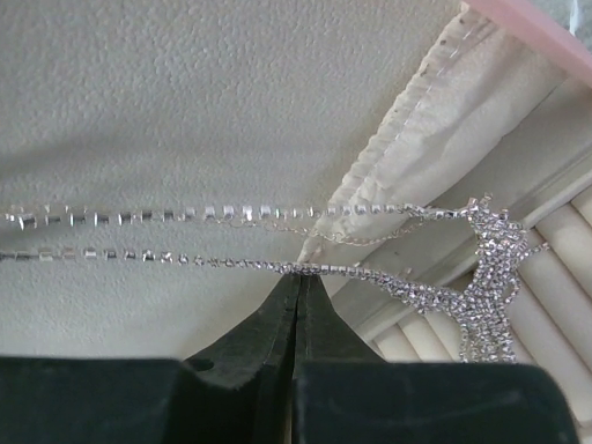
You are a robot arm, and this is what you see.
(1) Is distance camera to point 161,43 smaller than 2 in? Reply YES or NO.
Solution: NO
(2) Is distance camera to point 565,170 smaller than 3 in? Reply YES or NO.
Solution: NO
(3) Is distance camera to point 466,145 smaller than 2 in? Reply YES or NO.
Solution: NO
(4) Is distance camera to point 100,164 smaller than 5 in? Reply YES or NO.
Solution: YES
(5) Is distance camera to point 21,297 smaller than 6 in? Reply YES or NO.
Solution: YES
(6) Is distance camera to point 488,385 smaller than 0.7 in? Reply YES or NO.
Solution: NO
